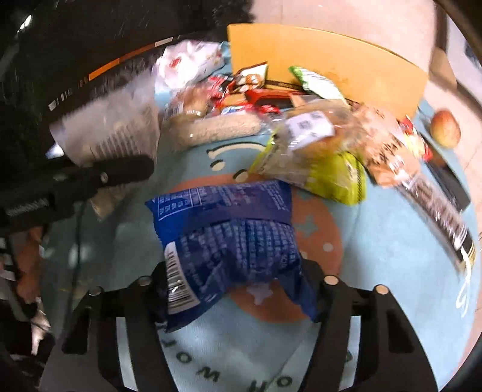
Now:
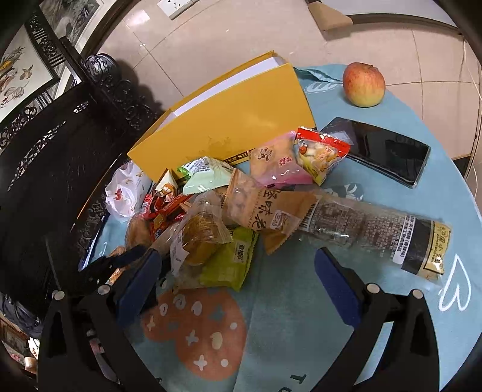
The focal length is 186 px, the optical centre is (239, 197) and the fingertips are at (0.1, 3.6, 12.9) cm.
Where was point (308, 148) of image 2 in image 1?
[411, 134]
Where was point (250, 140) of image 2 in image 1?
[363, 95]
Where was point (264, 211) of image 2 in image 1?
[388, 149]
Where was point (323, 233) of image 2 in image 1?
[419, 197]
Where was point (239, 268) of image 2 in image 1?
[353, 184]
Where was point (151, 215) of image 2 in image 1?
[219, 94]
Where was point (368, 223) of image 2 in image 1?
[447, 210]
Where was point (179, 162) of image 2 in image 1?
[290, 63]
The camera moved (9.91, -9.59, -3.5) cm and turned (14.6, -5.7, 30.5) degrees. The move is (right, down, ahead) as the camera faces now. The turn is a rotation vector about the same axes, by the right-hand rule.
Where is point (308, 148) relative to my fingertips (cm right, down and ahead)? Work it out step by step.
In image 1: (411, 134)
Lens distortion: too large to triangulate
Estimated depth ≈ 19.6 cm
Right of the camera ≈ 7.9 cm
Down from the camera ≈ -5.6 cm
From the fingertips = (right, down, depth) - fingertips = (7.9, -5.6, 19.6) - (0.1, 3.6, 12.9) = (7.8, -9.2, 6.7) cm
Between the fingers? no
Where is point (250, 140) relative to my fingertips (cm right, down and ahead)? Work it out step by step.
In image 1: (363, 95)
Lens distortion: too large to triangulate
Estimated depth ≈ 26.4 cm
Right of the camera ≈ 1.6 cm
Down from the camera ≈ -8.3 cm
From the fingertips = (right, down, depth) - fingertips = (1.6, -8.3, 26.4) - (0.1, 3.6, 12.9) = (1.5, -11.9, 13.5) cm
Between the fingers? no
